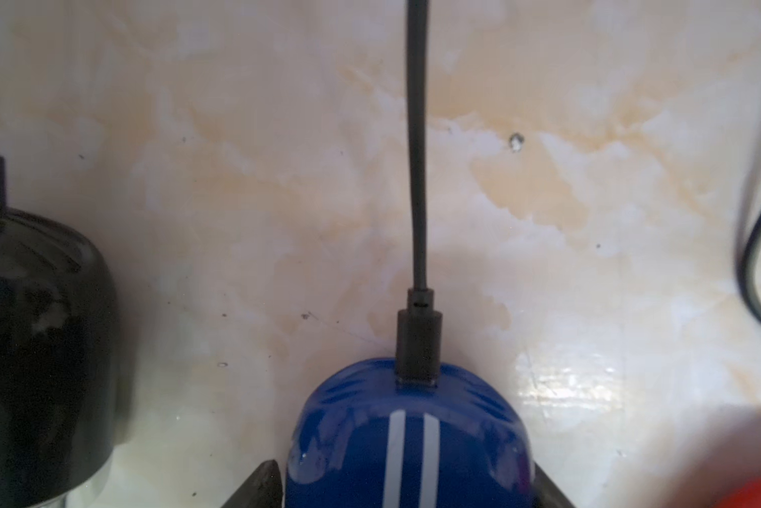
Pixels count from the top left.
Q: If a perception system reported the plain black shaver at 1,368's side relative to the gripper in the camera view without error, which side would it report, right or left?
A: Left
Q: If the plain black shaver at 1,368 were in the middle of the frame, which direction, left or right, would the camera turn to put the blue shaver at 347,505 there instead?
A: Right
Q: If the picture loses rows of pixels from its bottom, does the plain black shaver at 1,368 outlast the blue shaver at 347,505?
A: Yes
